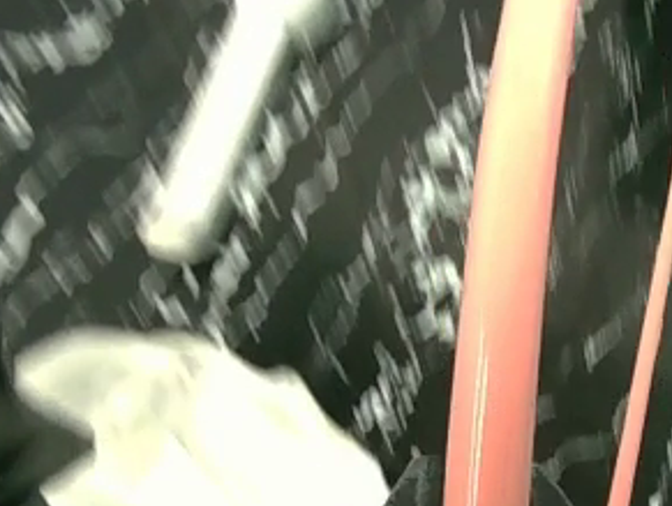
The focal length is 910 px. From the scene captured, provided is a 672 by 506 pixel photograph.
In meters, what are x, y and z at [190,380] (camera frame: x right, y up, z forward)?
(-0.074, -0.066, 0.481)

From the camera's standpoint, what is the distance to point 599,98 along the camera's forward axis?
52.8 centimetres

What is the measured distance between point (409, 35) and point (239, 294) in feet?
0.631

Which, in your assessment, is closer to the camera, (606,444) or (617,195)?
(606,444)

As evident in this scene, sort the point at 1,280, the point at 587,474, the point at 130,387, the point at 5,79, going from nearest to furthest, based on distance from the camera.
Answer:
the point at 587,474 < the point at 130,387 < the point at 1,280 < the point at 5,79

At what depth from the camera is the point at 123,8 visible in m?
0.619

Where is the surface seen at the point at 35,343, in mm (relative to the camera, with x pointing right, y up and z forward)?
(-161, -51, 524)

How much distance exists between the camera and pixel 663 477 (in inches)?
16.68

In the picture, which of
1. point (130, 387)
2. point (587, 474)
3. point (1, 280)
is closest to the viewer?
point (587, 474)

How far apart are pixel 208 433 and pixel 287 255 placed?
11.0cm

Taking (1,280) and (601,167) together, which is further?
(1,280)

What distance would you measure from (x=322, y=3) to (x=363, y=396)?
0.251m

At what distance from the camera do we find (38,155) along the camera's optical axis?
0.580m

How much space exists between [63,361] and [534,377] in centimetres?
42.7

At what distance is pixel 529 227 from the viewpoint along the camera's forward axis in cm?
11.4

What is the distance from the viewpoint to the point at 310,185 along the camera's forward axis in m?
0.537

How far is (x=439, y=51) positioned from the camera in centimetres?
56.2

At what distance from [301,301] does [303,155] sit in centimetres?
9.2

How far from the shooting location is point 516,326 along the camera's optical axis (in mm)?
109

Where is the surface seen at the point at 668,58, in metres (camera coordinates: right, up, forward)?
(0.198, 0.116, 0.531)

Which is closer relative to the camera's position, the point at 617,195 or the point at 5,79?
the point at 617,195

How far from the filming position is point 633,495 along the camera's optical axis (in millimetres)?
423

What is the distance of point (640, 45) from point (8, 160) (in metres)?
0.382
